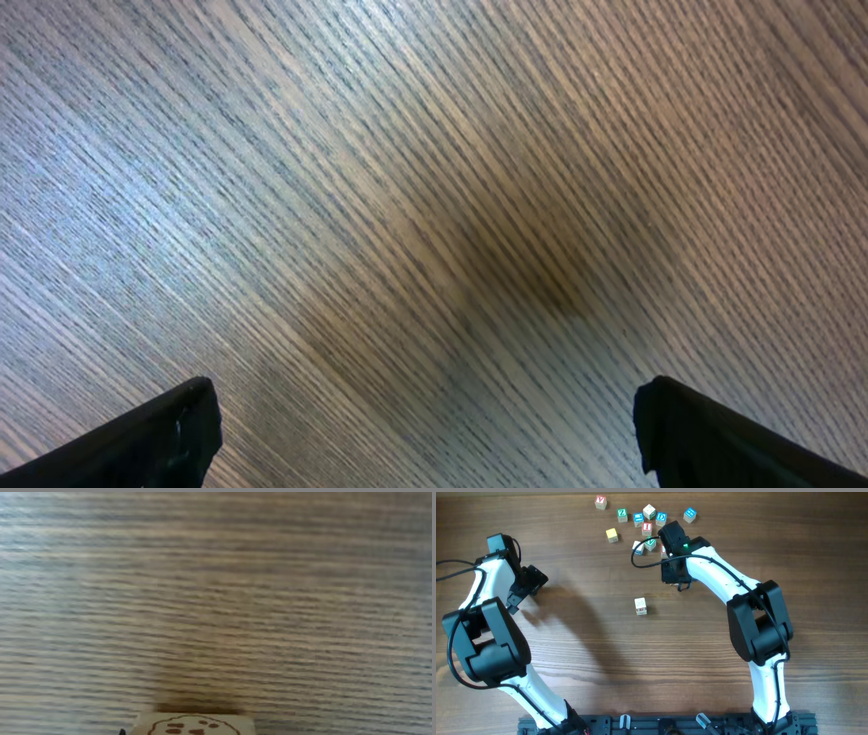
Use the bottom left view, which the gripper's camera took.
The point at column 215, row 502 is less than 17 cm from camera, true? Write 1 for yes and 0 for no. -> 1
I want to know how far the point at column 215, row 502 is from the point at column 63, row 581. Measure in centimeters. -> 4.5 cm.
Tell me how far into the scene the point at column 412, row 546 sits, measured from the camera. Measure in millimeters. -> 102 mm.
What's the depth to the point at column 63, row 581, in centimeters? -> 10.4 cm.
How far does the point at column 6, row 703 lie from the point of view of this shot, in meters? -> 0.111 m.
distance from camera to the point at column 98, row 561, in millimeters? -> 103 mm.
